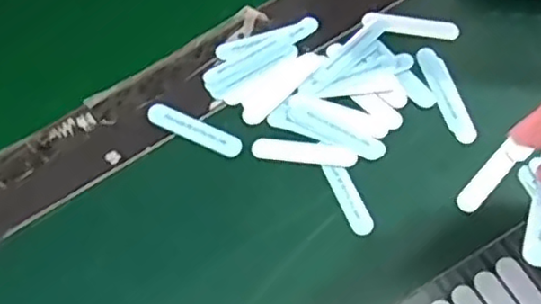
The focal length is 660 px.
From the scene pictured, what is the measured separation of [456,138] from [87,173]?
18.3 centimetres

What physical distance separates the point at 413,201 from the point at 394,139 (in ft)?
0.107

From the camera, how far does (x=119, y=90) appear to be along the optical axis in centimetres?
34.7

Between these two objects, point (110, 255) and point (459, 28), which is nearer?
point (110, 255)

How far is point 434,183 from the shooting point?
31.9 cm

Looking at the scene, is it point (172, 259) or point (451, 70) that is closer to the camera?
point (172, 259)

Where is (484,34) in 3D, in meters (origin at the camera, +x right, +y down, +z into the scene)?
(0.115, -0.063, 0.353)

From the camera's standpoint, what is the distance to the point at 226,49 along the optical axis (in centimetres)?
35.3

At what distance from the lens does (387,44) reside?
351mm

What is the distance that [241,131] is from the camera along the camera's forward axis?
33.4cm

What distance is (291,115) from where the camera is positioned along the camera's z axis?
334 millimetres

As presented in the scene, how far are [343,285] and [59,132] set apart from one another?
162 millimetres

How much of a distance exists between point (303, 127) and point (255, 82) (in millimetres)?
36

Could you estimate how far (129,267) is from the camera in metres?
0.304

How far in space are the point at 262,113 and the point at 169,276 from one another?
0.093m

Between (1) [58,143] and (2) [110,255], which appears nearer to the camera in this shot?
(2) [110,255]

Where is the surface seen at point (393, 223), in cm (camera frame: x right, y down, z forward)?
(5.7, 3.3, 31.1)

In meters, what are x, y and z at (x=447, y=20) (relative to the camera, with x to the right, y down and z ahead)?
(0.095, -0.071, 0.355)

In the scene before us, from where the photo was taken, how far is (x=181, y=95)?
34.2 cm

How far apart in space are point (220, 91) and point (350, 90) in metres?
0.067

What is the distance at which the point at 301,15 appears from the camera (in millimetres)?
357
